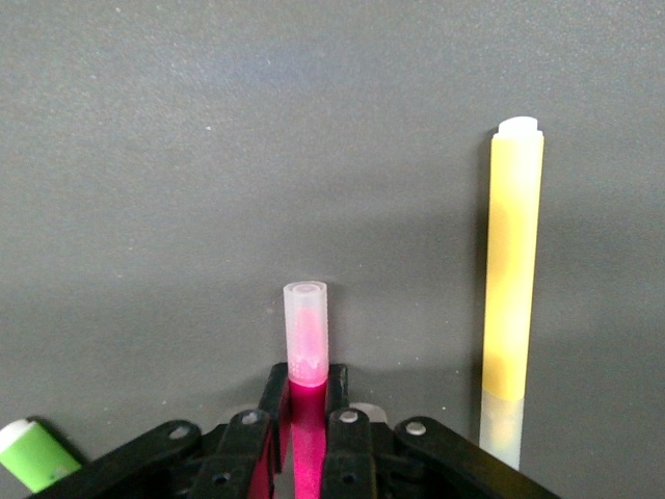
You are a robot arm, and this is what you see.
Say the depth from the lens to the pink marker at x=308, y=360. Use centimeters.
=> 14.3 cm.
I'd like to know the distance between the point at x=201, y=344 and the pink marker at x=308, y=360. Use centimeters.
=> 4.4 cm.
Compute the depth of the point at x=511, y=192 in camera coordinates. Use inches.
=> 5.1 in.
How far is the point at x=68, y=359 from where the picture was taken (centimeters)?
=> 15.8 cm.
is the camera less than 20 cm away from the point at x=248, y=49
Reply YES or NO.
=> YES.
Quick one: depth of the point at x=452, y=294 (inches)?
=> 5.9 in.
